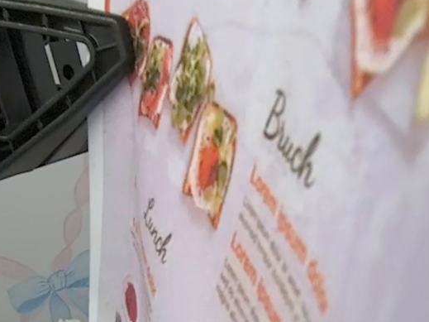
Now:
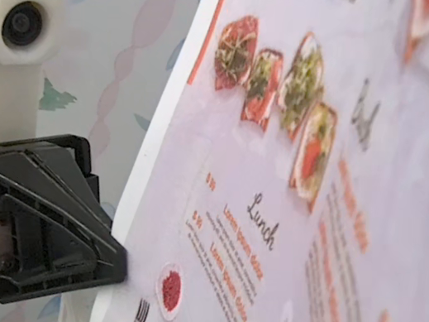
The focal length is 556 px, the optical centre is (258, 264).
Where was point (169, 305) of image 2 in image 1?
moved
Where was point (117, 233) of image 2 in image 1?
moved
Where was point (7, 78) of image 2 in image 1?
moved
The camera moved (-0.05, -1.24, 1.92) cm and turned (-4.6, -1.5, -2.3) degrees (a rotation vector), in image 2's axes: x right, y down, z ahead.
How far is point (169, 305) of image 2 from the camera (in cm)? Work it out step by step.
Match in image 1: it moved, so can't triangulate
Depth ≈ 19.0 cm
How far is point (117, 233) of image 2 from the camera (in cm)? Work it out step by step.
Match in image 1: it moved, so can't triangulate
Depth ≈ 24.8 cm
